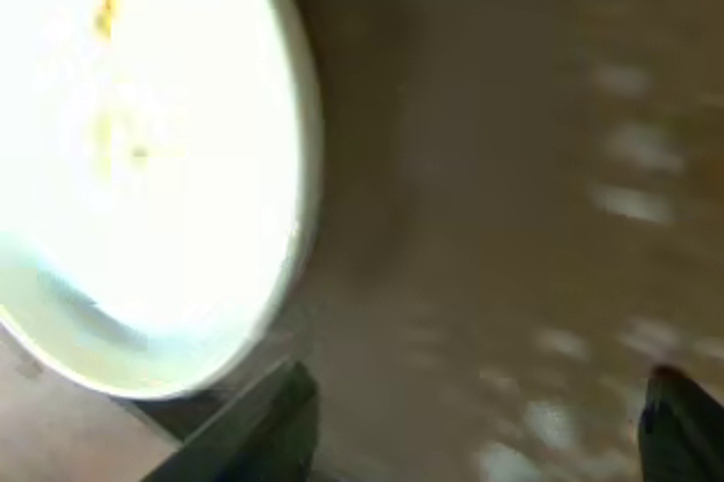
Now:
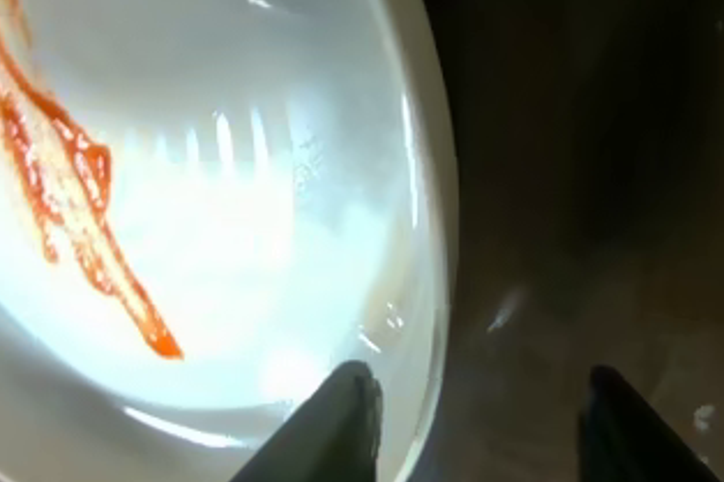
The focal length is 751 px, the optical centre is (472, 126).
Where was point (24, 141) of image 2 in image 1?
[101, 141]
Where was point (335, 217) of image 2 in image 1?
[254, 192]
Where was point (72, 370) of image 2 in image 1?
[87, 291]
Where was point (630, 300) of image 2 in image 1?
[383, 244]
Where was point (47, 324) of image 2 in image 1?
[80, 259]
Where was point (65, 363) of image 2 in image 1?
[84, 287]
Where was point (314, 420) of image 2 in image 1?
on the gripper
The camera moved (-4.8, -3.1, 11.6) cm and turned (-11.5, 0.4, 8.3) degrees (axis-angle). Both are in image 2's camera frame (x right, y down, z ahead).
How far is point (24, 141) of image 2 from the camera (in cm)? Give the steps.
In image 1: (101, 141)
Lens distortion: small
Without the rotation = (101, 141) rotated by (11.5, -0.4, -8.3) degrees = (86, 44)
Parallax in y = 44 − 141 = -97 px
Pixels from centre = 44 − 126 = -82 px
Depth = (focal length × move down − pixels from centre × move ahead) ÷ parallax = (751 × (-3.1) − (-82) × 11.6) ÷ (-97) = (-2328.1 − (-951.2)) ÷ (-97) = -1376.9 ÷ (-97) = 14.2 cm
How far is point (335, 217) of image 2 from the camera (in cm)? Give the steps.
In image 1: (254, 192)
Lens distortion: small
Without the rotation = (254, 192) rotated by (11.5, -0.4, -8.3) degrees = (250, 73)
Parallax in y = 73 − 217 = -144 px
Pixels from centre = 73 − 126 = -53 px
Depth = (focal length × move down − pixels from centre × move ahead) ÷ parallax = (751 × (-3.1) − (-53) × 11.6) ÷ (-144) = (-2328.1 − (-614.8)) ÷ (-144) = -1713.3 ÷ (-144) = 11.9 cm
